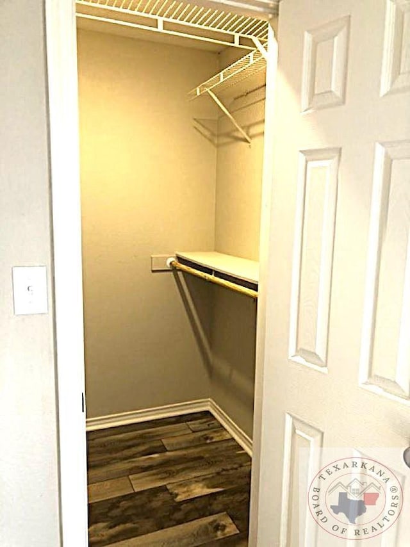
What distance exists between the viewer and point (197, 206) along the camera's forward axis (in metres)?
2.95

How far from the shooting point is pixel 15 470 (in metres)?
1.17

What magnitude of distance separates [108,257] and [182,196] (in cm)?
60

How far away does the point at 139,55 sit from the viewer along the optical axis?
265 centimetres

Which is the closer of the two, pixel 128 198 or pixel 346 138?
pixel 346 138

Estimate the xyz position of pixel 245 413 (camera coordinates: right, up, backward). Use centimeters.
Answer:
(24, -82, -271)

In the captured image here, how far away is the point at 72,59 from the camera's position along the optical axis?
3.62 ft

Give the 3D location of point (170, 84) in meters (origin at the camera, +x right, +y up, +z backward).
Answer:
(-0.21, 1.13, -2.76)

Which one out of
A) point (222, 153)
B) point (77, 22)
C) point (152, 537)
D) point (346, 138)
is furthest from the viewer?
point (222, 153)

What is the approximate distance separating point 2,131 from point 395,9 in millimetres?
923

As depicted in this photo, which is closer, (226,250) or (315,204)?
(315,204)

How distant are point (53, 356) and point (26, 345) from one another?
0.24 ft

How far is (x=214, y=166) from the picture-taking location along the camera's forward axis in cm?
295

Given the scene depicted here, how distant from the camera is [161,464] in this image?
2.53 m

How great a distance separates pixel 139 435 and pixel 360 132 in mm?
2324

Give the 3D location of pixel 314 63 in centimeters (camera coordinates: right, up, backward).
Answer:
(29, 56, -123)

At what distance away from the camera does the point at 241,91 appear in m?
2.54

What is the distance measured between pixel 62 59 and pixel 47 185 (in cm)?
30

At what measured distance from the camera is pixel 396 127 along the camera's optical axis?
1.02 m

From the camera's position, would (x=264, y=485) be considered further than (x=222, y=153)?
No

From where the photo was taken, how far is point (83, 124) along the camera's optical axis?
8.50ft

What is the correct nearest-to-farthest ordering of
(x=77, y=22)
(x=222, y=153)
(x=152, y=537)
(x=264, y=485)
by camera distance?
(x=264, y=485) < (x=152, y=537) < (x=77, y=22) < (x=222, y=153)

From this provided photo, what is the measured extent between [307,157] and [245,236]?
137 cm
